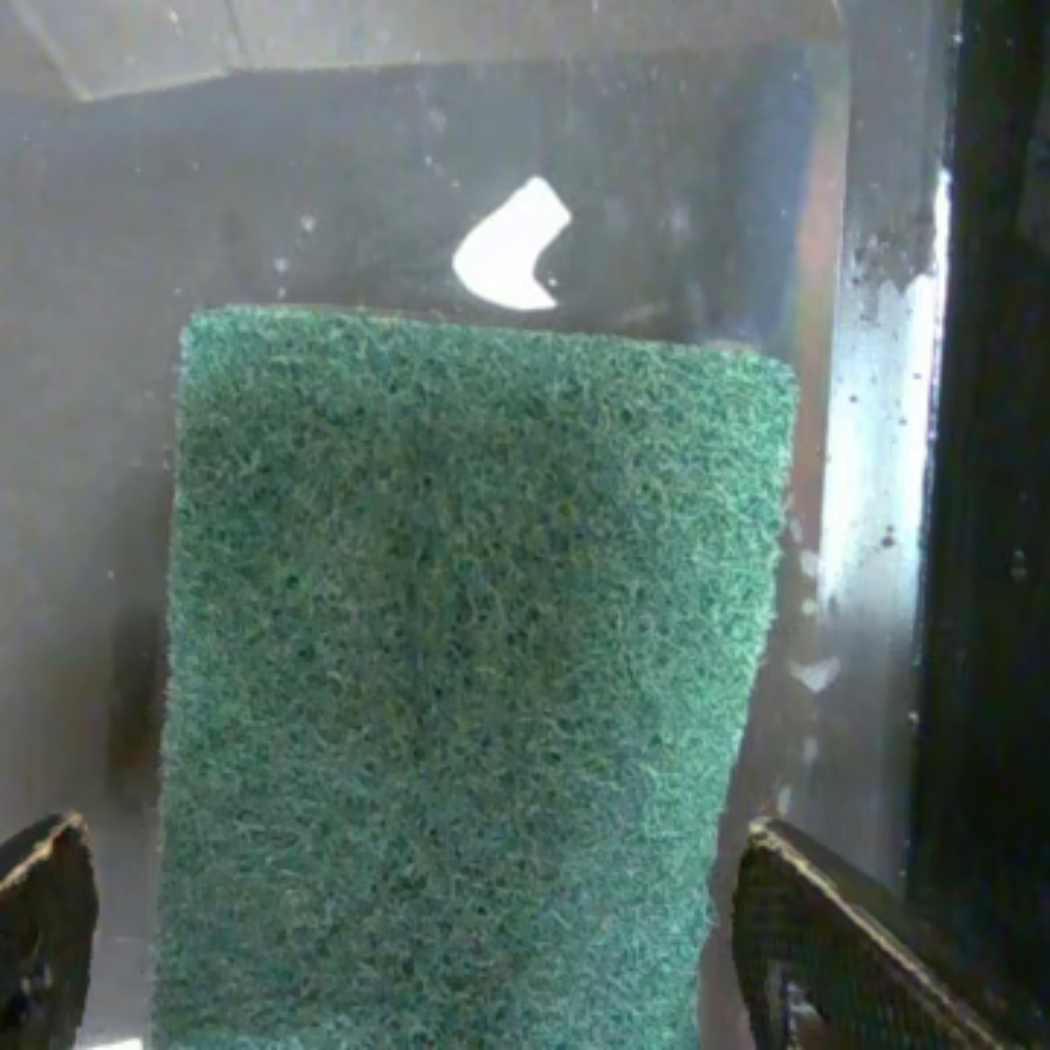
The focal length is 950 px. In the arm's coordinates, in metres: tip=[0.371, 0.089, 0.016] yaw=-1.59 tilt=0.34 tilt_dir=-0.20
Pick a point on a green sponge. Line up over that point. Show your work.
Green sponge: pixel (482, 497)
Where the gripper would land: (409, 868)
Gap right in the picture ≈ 0.005 m
Gap up in the picture ≈ 0.038 m
Picture right, in the arm's axes = (cos(yaw), sin(yaw)) = (cos(-1.59), sin(-1.59)) = (-0.019, -1.000)
Picture up, in the arm's axes = (-sin(yaw), cos(yaw)) = (1.000, -0.019)
Move = gap right * picture right + gap up * picture up = 0.005 * (-0.019, -1.000) + 0.038 * (1.000, -0.019) = (0.038, -0.006) m
Goal = tip + move = (0.371, 0.089) + (0.038, -0.006) = (0.409, 0.083) m
Distance to move = sqrt(0.038^2 + (-0.006)^2) = 0.038 m
Lined up already (within 0.02 m)? 0.038 >= 0.02, so no
